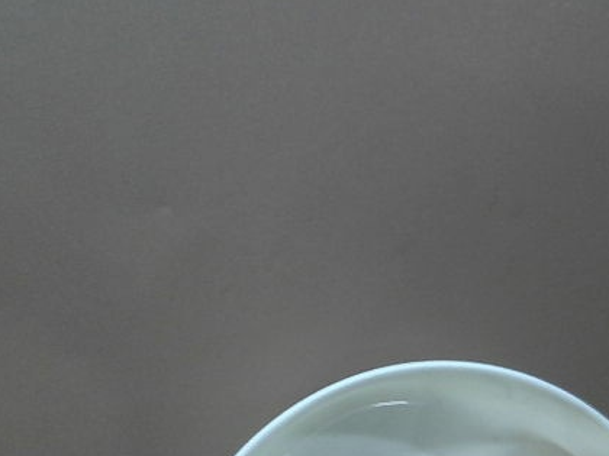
**How far off is the spot at pixel (21, 450) from whoever took this picture? Answer in centimeters. Answer in a sentence.**
The camera depth at the spot at pixel (21, 450) is 18.1 cm.

**What's the depth to the spot at pixel (503, 155)? Answer in centimeters. Answer in a sentence.**
The spot at pixel (503, 155) lies at roughly 19.3 cm from the camera.

**From the viewpoint of this shot, is the spot at pixel (35, 294) under 10 cm away? Return a boolean.**
false

